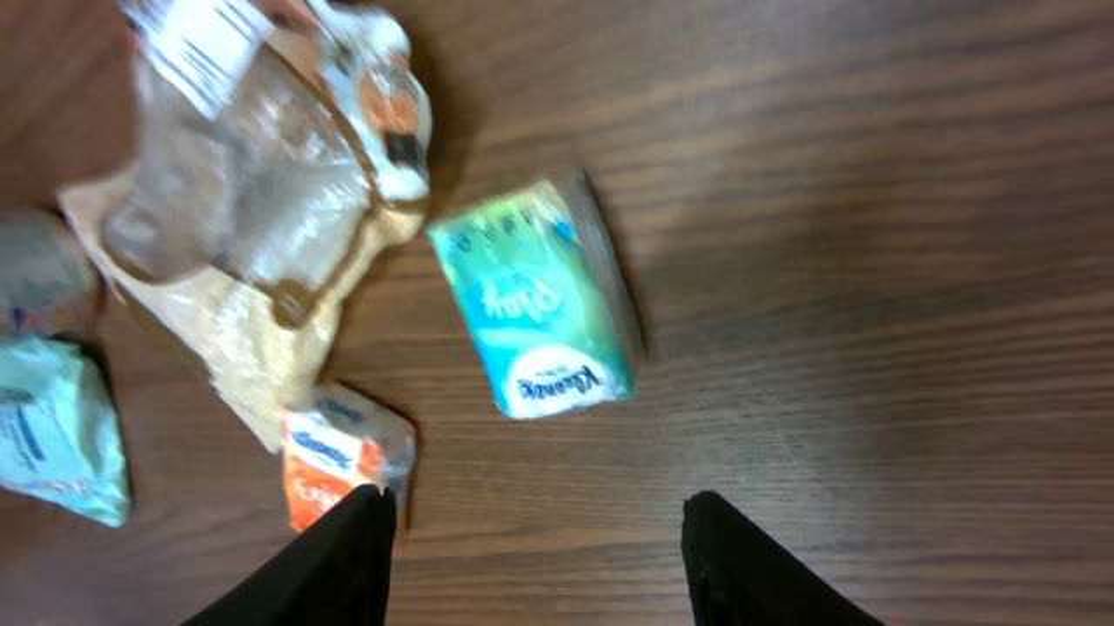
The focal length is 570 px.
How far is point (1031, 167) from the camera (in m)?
0.146
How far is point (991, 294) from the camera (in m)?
0.158
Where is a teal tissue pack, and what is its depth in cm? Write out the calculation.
Location: (524, 251)
Edge pixels: (503, 197), (582, 405)
Size in the image = √((582 - 503)² + (405 - 197)²) = 222 px
True size ≈ 7.2 cm
Distance = focal length × true size / size in the image = 570 × 7.2 / 222 = 18.5 cm
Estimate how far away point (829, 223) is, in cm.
16.7
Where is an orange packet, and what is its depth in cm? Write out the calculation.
Location: (345, 437)
Edge pixels: (284, 458), (413, 458)
Size in the image = 413 - 284 = 129 px
True size ≈ 5.8 cm
Distance = focal length × true size / size in the image = 570 × 5.8 / 129 = 25.6 cm
